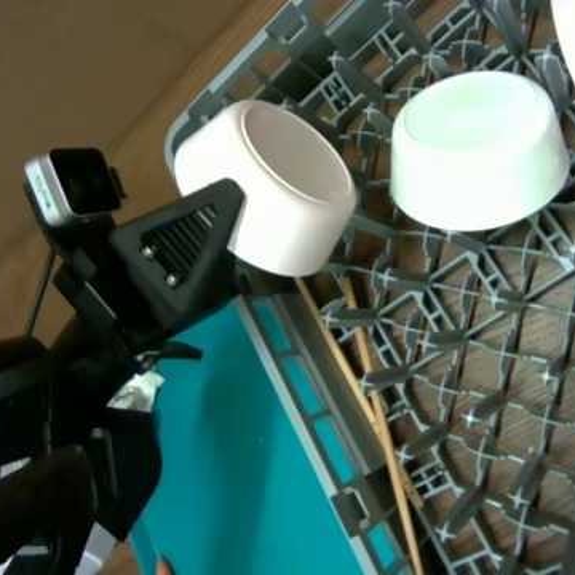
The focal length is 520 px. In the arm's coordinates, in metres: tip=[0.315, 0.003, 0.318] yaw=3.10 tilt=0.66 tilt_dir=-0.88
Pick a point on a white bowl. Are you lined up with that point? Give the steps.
White bowl: at (478, 146)
Spot straight below the gripper: (541, 353)
Error right in the picture ≈ -0.024 m
Error up in the picture ≈ 0.131 m
Picture right, in the arm's axes = (cos(yaw), sin(yaw)) = (cos(3.10), sin(3.10)) = (-0.999, 0.042)
Picture up, in the arm's axes = (-sin(yaw), cos(yaw)) = (-0.042, -0.999)
Move = error right × picture right + error up × picture up = -0.024 × (-0.999, 0.042) + 0.131 × (-0.042, -0.999) = (0.018, -0.132) m
Target = tip + move = (0.315, 0.003) + (0.018, -0.132) = (0.333, -0.129) m
Length of the move = √(0.018² + (-0.132)²) = 0.133 m
Lined up (within 0.02 m)? 0.133 ≥ 0.02, so no
